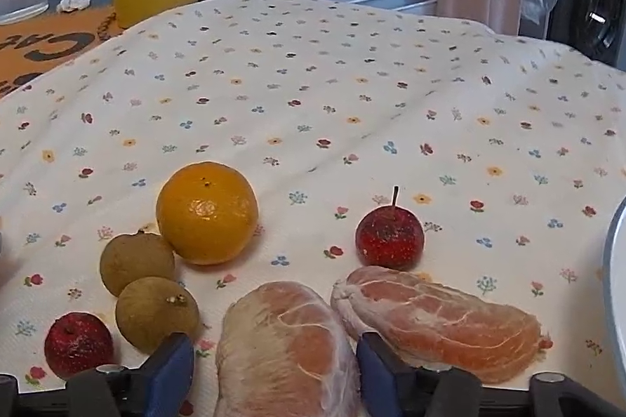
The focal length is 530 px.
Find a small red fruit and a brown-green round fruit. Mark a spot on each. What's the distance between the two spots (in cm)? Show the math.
Small red fruit: at (76, 345), depth: about 15.7 cm
Brown-green round fruit: at (154, 307), depth: about 16.2 cm
Difference across the image: about 2.8 cm
Depth difference = 16.2 - 15.7 = 0.5 cm
Distance = sqrt(difference across the image^2 + depth difference^2) = sqrt(2.8^2 + 0.5^2) = 2.8 cm
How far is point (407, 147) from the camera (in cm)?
25.5
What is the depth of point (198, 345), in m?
0.175
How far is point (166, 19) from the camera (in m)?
0.388
